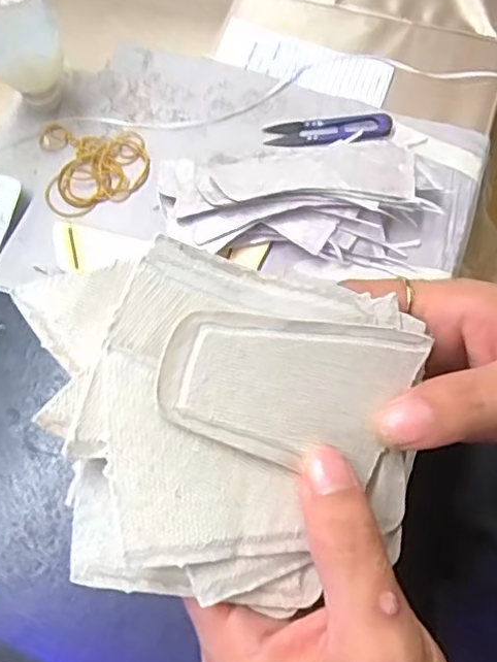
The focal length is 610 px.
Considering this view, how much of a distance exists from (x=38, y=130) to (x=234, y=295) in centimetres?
39.1

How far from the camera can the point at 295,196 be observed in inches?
17.49

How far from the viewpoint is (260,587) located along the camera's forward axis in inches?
7.00

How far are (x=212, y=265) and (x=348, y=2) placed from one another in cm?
48.6

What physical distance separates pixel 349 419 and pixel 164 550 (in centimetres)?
7.0

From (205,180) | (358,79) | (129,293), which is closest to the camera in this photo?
(129,293)

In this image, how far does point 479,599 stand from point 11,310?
37.2cm

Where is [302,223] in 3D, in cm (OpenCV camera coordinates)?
(4.0, -7.9, 45.2)

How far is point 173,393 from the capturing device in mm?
167

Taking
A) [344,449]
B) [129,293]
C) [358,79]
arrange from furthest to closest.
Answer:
[358,79]
[344,449]
[129,293]

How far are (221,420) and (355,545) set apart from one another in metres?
0.050

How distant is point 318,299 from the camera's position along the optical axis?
0.645 ft

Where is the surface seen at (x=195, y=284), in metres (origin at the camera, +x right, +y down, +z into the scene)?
(-0.015, -0.014, 0.177)

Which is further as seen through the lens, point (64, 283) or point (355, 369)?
point (355, 369)

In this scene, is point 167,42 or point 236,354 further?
point 167,42

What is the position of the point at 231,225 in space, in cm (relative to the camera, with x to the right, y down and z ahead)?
(-1.3, -7.8, 45.0)

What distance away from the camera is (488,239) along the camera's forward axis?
61.4 centimetres

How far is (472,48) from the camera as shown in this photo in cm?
52.6

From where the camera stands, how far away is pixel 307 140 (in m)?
0.496

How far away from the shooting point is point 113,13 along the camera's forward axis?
1.788ft

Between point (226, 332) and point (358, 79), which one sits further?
point (358, 79)

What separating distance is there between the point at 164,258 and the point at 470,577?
36.4 cm

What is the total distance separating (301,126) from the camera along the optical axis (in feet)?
1.646
